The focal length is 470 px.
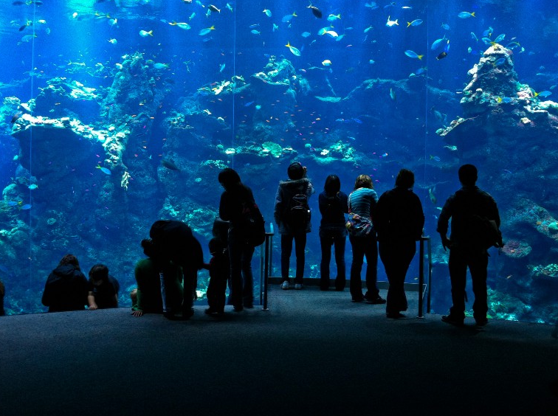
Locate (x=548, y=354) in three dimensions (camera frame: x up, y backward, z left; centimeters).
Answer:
(-126, -405, -231)

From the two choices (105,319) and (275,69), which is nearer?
(105,319)

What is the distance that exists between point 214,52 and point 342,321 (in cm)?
3007

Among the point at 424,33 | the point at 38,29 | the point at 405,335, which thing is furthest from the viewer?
the point at 38,29

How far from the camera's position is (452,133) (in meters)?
23.3

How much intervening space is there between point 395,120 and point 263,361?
27.9m

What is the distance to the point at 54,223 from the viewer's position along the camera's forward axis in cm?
2431

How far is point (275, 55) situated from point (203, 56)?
553cm

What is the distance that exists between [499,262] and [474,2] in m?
17.9

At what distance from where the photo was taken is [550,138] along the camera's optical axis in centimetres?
2198

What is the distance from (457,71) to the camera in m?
34.0

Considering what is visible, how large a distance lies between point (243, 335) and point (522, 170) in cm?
2201

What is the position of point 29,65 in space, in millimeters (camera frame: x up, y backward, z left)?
(13763, -44699, 24081)

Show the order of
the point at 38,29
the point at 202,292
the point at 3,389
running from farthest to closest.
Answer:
the point at 38,29 > the point at 202,292 > the point at 3,389

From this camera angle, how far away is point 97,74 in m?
37.5

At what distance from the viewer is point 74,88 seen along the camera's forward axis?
29786mm

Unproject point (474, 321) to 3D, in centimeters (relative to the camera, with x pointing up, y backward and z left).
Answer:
(-132, -547, -228)

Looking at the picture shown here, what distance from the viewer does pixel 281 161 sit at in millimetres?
24674

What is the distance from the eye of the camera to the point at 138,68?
1056 inches

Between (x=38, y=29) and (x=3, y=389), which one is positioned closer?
(x=3, y=389)

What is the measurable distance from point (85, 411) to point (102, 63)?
40.1 metres

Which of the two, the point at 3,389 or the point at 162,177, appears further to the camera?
the point at 162,177

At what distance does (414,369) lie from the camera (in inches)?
137
